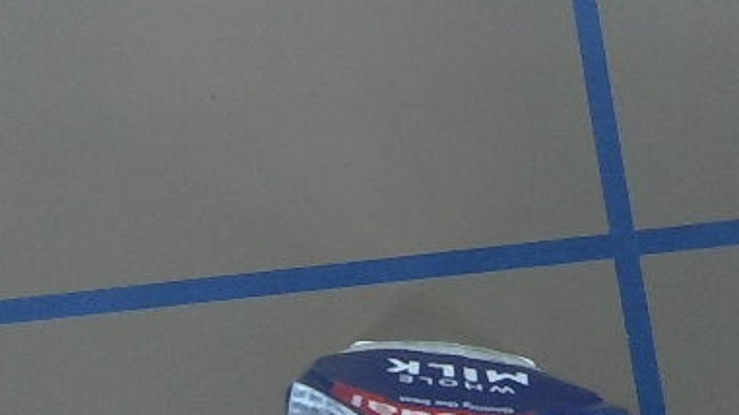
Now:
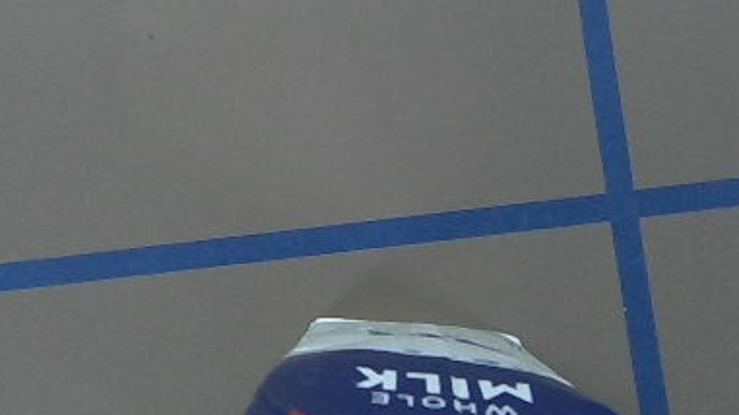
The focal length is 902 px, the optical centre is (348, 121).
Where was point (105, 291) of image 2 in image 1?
[172, 316]
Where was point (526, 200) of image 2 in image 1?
[539, 239]
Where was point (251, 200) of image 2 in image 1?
[298, 238]
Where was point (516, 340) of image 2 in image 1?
[531, 361]
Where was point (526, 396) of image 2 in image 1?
[523, 381]
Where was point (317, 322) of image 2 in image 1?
[356, 344]
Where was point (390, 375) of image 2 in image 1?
[414, 364]
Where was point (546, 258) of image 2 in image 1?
[556, 291]
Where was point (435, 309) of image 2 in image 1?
[459, 334]
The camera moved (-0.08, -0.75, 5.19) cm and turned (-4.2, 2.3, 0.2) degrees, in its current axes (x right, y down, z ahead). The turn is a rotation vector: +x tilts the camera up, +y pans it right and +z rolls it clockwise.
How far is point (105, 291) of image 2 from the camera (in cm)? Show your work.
In image 1: (172, 316)
Lens distortion: small
Corrected for the turn = (172, 316) rotated by (4.2, -2.3, -0.2) degrees = (137, 250)
Disparity in y = 250 - 291 = -41 px
Pixels from centre = 250 - 121 = 129 px
Depth = (focal length * move down - pixels from centre * move ahead) / disparity = (902 * (-0.75) - 129 * 5.19) / (-41) = (-676.5 - 669.51) / (-41) = -1346.01 / (-41) = 32.8 cm
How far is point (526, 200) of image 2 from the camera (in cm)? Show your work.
In image 1: (539, 239)
Lens distortion: small
Corrected for the turn = (539, 239) rotated by (4.2, -2.3, -0.2) degrees = (501, 171)
Disparity in y = 171 - 200 = -29 px
Pixels from centre = 171 - 121 = 50 px
Depth = (focal length * move down - pixels from centre * move ahead) / disparity = (902 * (-0.75) - 50 * 5.19) / (-29) = (-676.5 - 259.5) / (-29) = -936 / (-29) = 32.3 cm
